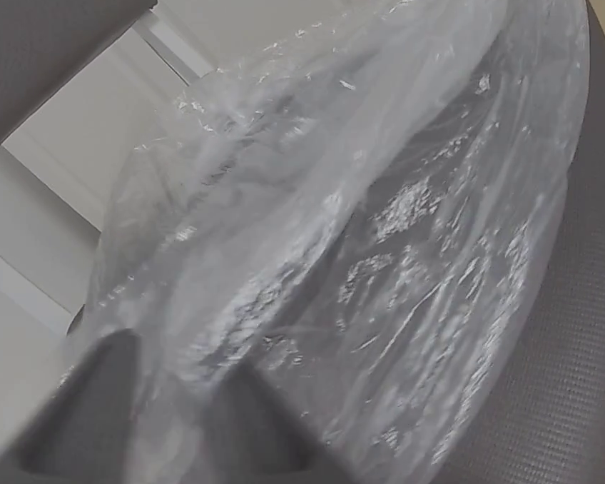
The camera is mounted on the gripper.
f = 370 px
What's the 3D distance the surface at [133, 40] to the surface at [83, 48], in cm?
About 31.7 cm.
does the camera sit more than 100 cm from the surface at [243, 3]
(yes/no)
No.
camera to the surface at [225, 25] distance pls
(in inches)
Somewhere near 23.5 in.
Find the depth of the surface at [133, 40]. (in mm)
557 mm, roughly.
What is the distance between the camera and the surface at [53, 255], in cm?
Looks like 82.0 cm.
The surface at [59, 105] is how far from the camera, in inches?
22.9 in.
